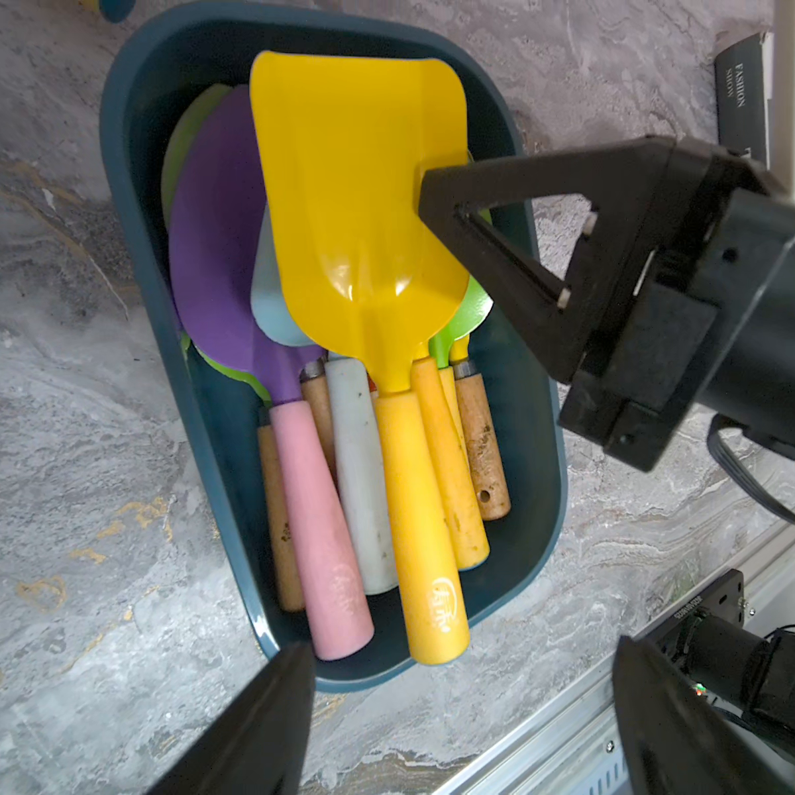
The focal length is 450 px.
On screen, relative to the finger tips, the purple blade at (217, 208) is higher.
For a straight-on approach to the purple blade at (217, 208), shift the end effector 91 mm to the left and 75 mm up.
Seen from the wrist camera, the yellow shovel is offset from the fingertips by 32 mm to the left.
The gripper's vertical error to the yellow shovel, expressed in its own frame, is 99 mm up.
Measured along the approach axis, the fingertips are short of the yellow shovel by 97 mm.
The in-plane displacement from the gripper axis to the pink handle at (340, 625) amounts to 50 mm to the left and 68 mm down.
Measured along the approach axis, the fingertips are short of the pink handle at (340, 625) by 62 mm.
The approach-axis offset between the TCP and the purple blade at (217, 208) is 116 mm.
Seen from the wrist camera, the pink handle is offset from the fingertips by 50 mm to the left.
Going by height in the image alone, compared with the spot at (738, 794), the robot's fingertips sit higher.
